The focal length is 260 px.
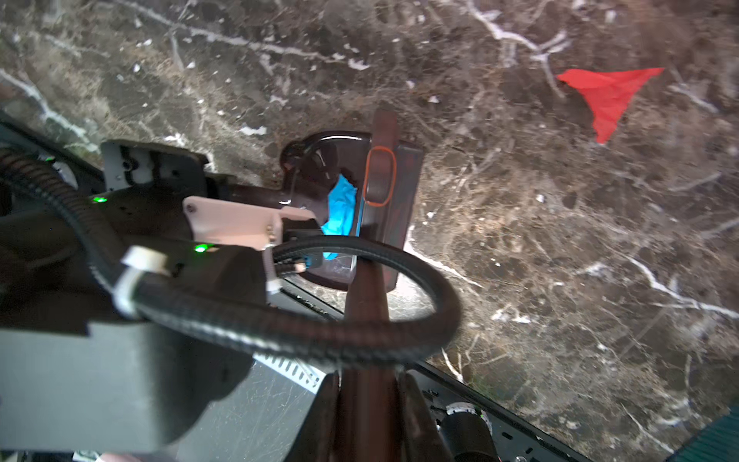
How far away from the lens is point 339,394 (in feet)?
0.259

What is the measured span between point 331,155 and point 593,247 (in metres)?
0.298

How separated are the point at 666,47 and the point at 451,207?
8.82 inches

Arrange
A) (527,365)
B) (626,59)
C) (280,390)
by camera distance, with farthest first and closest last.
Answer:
(280,390), (527,365), (626,59)

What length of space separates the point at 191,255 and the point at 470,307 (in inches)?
11.80

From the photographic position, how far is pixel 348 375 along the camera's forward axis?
0.271 feet

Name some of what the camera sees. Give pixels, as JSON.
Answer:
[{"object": "brown brush", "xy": [366, 312]}]

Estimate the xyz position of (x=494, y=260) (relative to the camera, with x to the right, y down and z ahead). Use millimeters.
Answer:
(147, 22, 298)

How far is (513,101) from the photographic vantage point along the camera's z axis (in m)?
0.259

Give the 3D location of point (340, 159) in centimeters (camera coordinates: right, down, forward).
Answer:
(-2.7, -8.0, 27.5)

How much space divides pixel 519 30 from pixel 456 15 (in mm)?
60

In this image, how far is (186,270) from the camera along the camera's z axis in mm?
89

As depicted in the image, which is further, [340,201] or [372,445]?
[340,201]

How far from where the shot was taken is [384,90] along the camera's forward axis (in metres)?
0.272

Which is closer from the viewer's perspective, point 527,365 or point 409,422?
point 409,422

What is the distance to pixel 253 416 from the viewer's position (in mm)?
398

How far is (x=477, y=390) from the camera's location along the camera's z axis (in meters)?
0.339

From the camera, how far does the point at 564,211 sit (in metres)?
0.276
